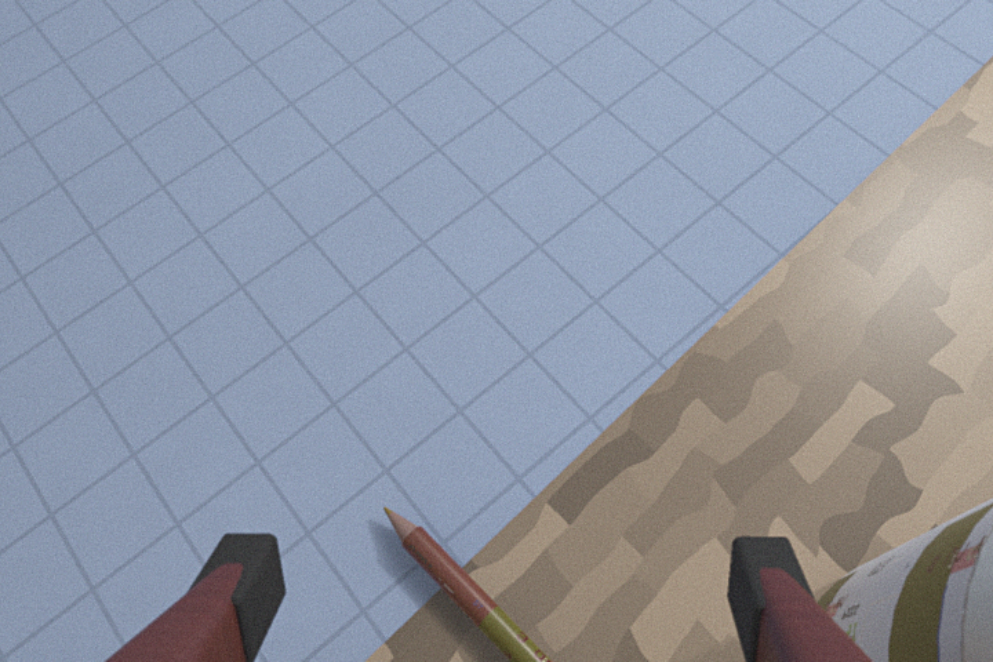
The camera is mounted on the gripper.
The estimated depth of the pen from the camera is 21.1 centimeters.
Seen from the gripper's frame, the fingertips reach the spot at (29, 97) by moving 20.3 centimeters to the left, 5.6 centimeters up and 20.9 centimeters forward.
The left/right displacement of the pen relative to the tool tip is 1.5 centimeters to the left.
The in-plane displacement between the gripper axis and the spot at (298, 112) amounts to 9.1 centimeters to the left and 5.2 centimeters up.
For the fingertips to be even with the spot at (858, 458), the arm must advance 9.1 centimeters.
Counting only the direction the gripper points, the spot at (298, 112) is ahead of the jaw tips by 19.8 centimeters.
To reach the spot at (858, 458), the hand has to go right.
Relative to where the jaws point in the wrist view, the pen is 5.7 centimeters down.
